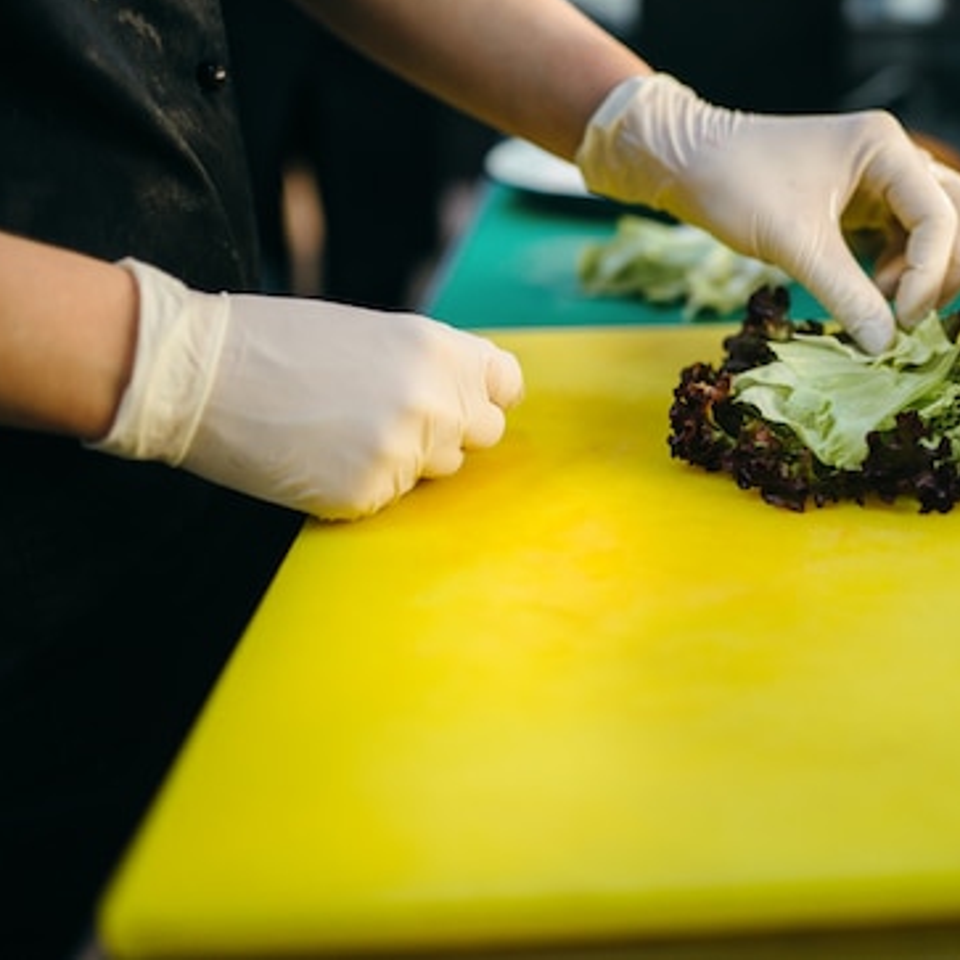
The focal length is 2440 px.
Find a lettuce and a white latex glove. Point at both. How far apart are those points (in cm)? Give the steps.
Lettuce: pixel (852, 411), depth ≈ 104.1 cm
White latex glove: pixel (308, 398), depth ≈ 95.2 cm
Offset across the image ≈ 21.3 cm
Depth offset = 104.1 − 95.2 = 8.9 cm
Distance = √(offset across the image² + depth offset²) = √(21.3² + 8.9²) = 23.1 cm
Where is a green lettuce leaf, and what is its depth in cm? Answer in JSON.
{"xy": [858, 387], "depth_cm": 106.0}
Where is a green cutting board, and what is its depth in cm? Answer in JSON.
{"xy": [548, 265], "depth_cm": 142.9}
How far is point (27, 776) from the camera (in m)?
1.01
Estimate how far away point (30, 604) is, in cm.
99.6
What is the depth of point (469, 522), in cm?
99.0
